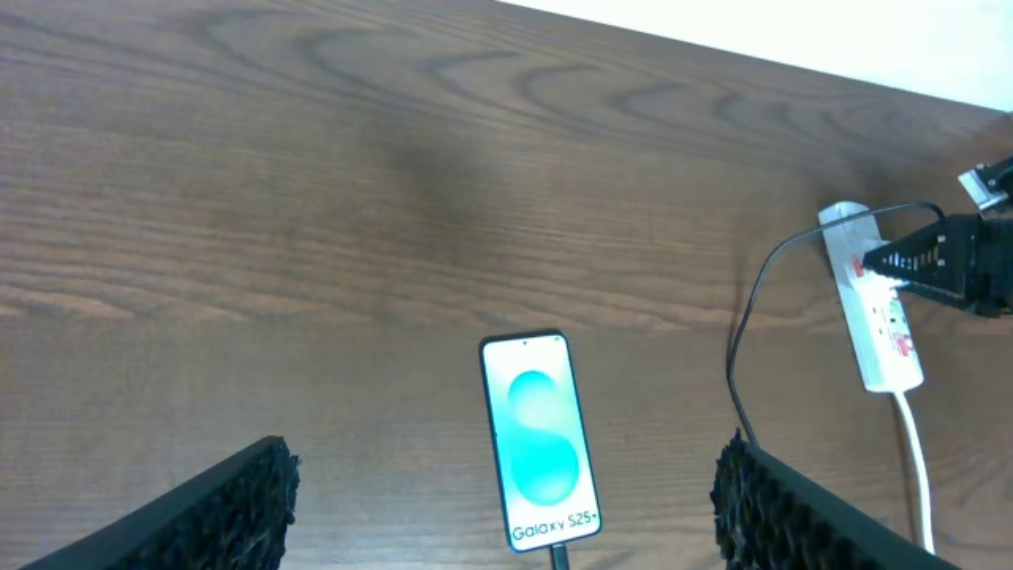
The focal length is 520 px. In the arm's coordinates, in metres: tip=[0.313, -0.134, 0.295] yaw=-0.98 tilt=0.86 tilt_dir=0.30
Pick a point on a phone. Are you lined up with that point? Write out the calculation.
Phone: pixel (535, 420)
Going straight down, the gripper lands at: (373, 472)
Offset right in the image ≈ 0.120 m
Offset up in the image ≈ 0.040 m
Image right, in the arm's axes = (cos(yaw), sin(yaw)) = (cos(-0.98), sin(-0.98)) = (0.557, -0.830)
Image up, in the arm's axes = (-sin(yaw), cos(yaw)) = (0.830, 0.557)
Move = offset right × image right + offset up × image up = 0.120 × (0.557, -0.830) + 0.040 × (0.830, 0.557) = (0.100, -0.077) m
Goal = tip + move = (0.313, -0.134) + (0.100, -0.077) = (0.413, -0.211) m
Length of the move = √(0.100² + (-0.077)²) = 0.126 m
Lined up (within 0.02 m)? 0.126 ≥ 0.02, so no
